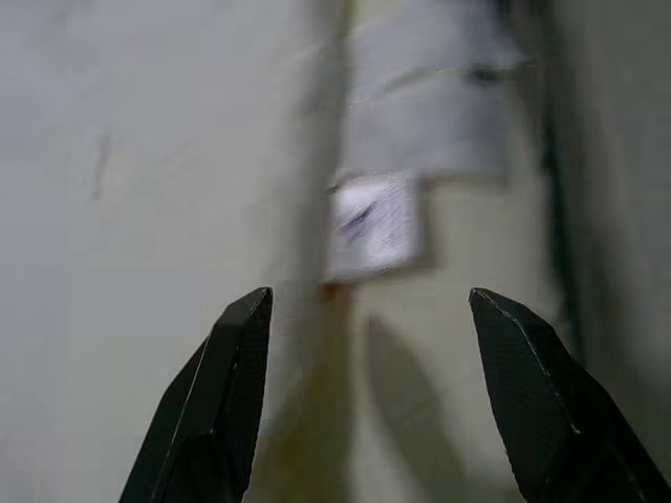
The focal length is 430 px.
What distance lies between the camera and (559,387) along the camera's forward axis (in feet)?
0.24

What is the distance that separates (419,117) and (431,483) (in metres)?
0.15

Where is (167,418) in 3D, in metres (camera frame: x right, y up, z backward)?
(-0.028, -0.028, -0.069)

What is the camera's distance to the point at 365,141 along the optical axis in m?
0.19

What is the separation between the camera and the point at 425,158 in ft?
0.59

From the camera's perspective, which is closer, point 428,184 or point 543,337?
point 543,337

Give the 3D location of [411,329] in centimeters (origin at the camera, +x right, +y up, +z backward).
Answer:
(2.5, -2.8, -14.5)

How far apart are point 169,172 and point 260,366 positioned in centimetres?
15.1

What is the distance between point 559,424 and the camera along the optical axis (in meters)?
0.07

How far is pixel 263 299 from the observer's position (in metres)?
0.10

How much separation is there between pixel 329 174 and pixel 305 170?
0.01 m

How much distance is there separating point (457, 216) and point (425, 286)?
0.108 ft

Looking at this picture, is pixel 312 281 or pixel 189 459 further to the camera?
pixel 312 281

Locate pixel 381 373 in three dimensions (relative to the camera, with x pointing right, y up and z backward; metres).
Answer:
(0.015, -0.043, -0.144)

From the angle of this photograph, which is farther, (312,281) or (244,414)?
(312,281)

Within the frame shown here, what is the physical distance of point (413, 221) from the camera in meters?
0.16

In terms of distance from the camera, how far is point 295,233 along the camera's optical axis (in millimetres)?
169

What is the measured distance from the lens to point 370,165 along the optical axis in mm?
180

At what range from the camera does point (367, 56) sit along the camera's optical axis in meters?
0.23

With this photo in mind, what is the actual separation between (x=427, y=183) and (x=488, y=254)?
37 mm

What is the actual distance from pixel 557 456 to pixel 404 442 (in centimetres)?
6.8

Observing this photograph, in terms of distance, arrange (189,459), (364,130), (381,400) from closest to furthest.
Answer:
(189,459), (381,400), (364,130)

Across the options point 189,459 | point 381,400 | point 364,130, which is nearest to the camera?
point 189,459
